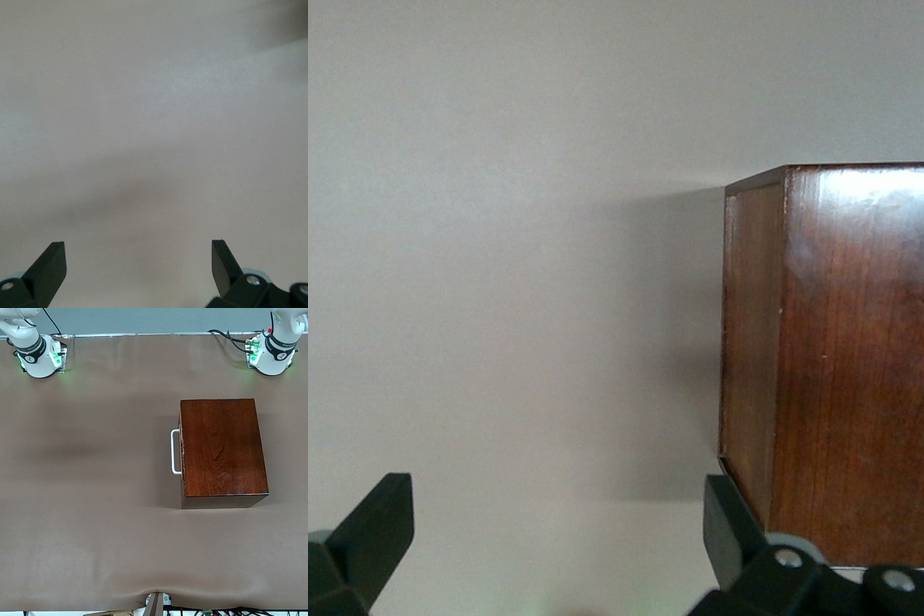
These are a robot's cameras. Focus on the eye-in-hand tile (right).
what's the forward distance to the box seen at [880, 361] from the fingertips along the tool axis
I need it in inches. 9.4 inches in the pointing direction.
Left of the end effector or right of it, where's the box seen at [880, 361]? Right!
